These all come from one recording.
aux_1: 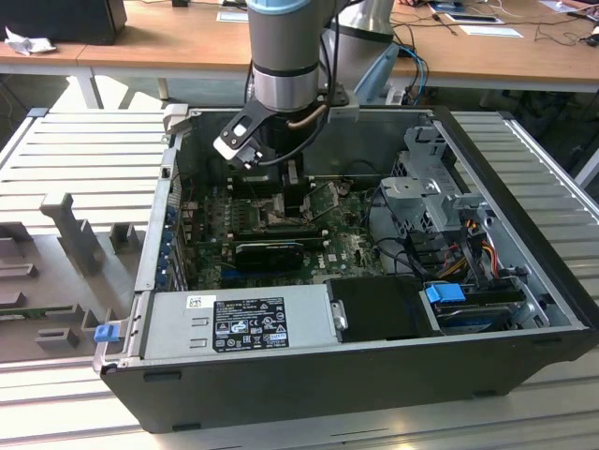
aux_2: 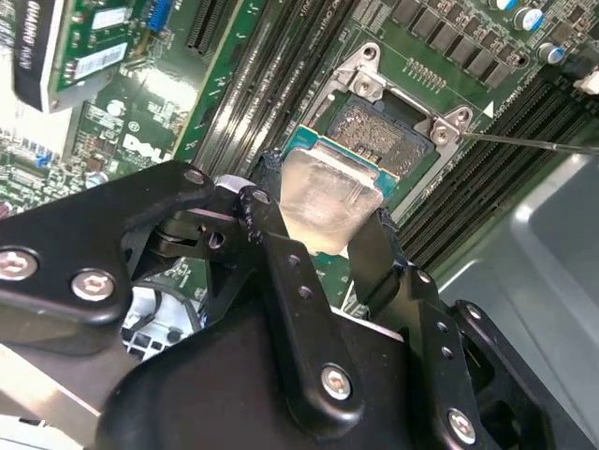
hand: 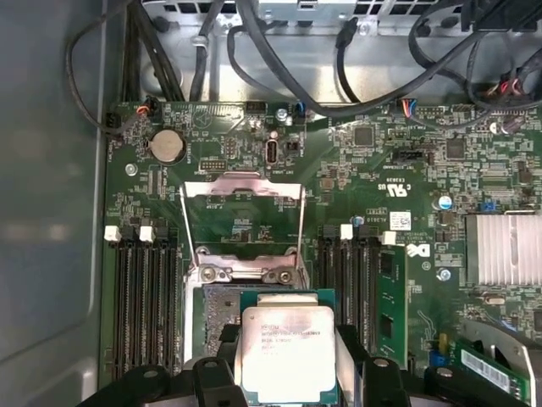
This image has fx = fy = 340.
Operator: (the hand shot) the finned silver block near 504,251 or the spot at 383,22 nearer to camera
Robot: finned silver block near 504,251
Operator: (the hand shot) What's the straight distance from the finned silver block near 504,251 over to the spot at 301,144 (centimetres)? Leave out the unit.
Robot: 13.5
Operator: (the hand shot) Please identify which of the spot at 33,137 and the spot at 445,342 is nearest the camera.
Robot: spot at 33,137
